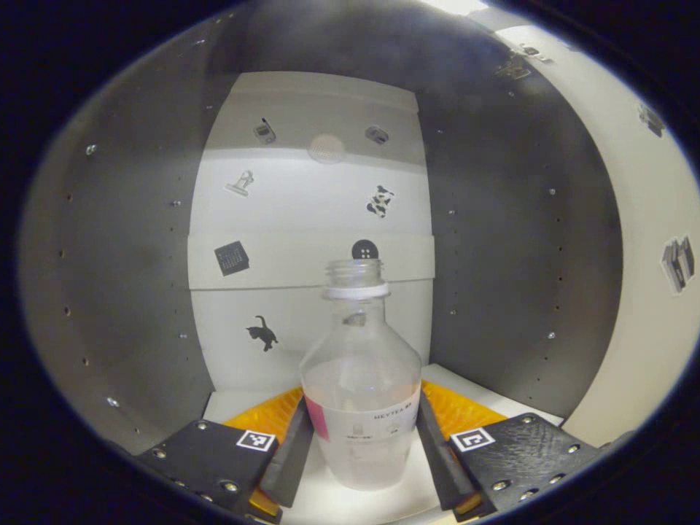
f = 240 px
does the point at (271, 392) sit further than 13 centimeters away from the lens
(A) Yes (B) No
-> A
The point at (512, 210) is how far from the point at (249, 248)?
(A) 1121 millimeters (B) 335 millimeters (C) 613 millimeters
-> B
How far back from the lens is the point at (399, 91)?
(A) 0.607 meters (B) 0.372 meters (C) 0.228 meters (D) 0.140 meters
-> B
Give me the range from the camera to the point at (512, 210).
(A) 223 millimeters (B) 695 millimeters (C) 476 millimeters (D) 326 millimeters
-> A
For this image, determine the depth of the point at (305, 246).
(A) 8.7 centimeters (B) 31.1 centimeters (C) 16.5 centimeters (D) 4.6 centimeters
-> B
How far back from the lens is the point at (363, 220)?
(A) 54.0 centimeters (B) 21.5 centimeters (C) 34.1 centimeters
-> C
